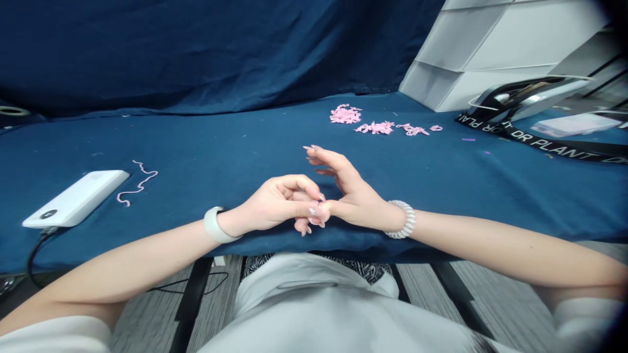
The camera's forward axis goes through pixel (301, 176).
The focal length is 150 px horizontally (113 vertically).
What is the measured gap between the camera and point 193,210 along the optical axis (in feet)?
0.855

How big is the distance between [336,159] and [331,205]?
6.1cm

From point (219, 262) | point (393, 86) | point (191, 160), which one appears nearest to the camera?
point (191, 160)

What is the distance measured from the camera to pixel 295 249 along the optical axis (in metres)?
0.218

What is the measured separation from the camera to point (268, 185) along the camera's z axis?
7.06 inches

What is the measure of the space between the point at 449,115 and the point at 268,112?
22.92 inches

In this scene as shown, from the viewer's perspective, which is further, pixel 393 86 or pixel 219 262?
pixel 219 262

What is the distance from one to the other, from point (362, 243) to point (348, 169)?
0.490 feet

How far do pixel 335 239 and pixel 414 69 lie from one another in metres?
0.767

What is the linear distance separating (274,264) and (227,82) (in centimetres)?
72.7

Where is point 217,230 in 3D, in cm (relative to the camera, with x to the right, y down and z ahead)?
(-9.6, 8.2, 17.6)

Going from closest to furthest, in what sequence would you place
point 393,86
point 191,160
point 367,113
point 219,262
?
1. point 191,160
2. point 367,113
3. point 393,86
4. point 219,262

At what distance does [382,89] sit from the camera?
59.7 centimetres

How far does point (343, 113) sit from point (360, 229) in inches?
17.70

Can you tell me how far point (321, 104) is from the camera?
0.605 m

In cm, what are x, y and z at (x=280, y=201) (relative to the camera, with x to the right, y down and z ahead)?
(-2.2, 3.5, 16.3)

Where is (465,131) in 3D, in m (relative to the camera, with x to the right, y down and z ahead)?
(0.421, -0.153, 0.396)

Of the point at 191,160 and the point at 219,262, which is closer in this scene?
the point at 191,160

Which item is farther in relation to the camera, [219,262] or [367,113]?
[219,262]

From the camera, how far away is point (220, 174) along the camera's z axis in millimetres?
327

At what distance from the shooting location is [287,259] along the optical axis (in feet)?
1.107

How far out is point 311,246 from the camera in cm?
21.7

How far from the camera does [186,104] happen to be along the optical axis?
1.904 feet
